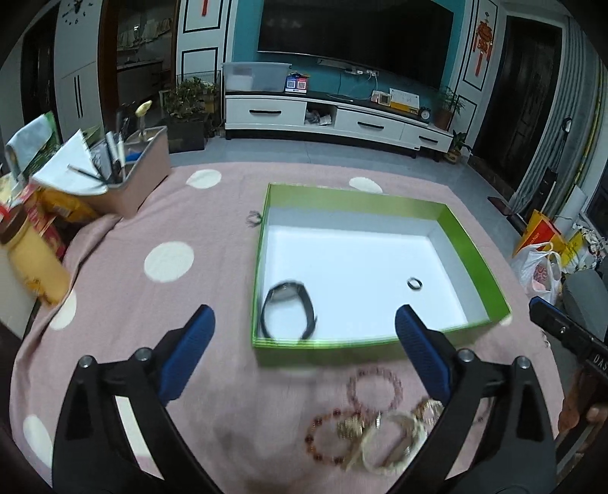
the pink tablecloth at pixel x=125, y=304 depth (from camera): 212 mm
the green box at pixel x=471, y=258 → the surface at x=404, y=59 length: 2111 mm
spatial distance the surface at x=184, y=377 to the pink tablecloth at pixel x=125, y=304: 218 mm
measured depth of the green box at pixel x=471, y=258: 260 mm
